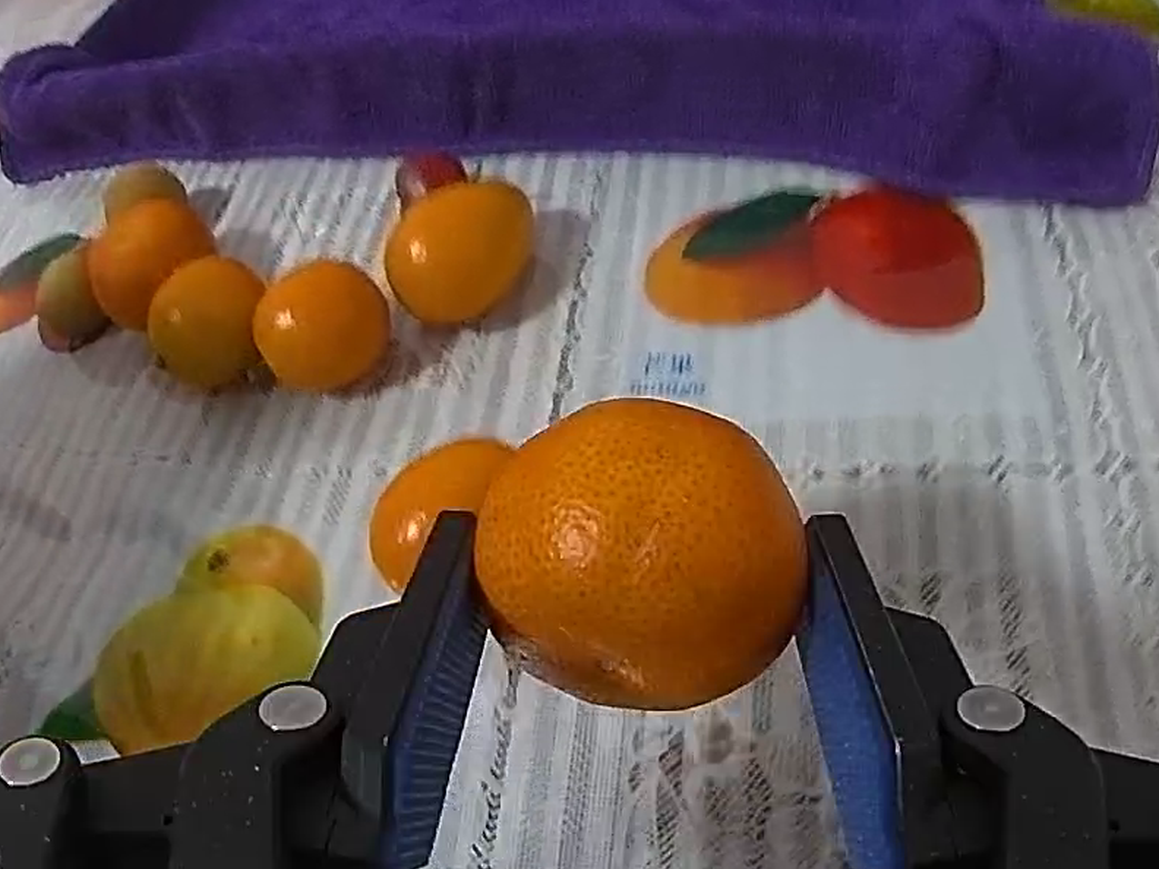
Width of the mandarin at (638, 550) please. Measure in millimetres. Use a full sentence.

Measured across, the mandarin at (638, 550) comes to 39 millimetres.

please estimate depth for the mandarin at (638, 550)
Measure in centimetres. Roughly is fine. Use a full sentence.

The camera is separated from the mandarin at (638, 550) by 10 centimetres.

